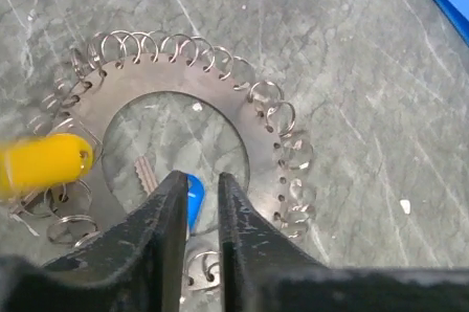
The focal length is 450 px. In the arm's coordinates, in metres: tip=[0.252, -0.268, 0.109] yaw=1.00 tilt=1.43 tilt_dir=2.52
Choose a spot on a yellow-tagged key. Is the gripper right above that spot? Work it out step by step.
Yellow-tagged key: at (26, 165)
Where the gripper would land: (136, 251)
Error right in the picture ≈ -0.058 m
Error up in the picture ≈ 0.023 m
Picture right, in the arm's axes = (cos(yaw), sin(yaw)) = (cos(1.00), sin(1.00)) = (0.540, 0.841)
Picture up, in the arm's axes = (-sin(yaw), cos(yaw)) = (-0.841, 0.540)
Move = error right * picture right + error up * picture up = -0.058 * (0.540, 0.841) + 0.023 * (-0.841, 0.540) = (-0.051, -0.036) m
Target = tip + move = (0.252, -0.268) + (-0.051, -0.036) = (0.201, -0.304) m
Length of the move = sqrt((-0.051)^2 + (-0.036)^2) = 0.062 m
Lined up (within 0.02 m)? 0.062 >= 0.02, so no
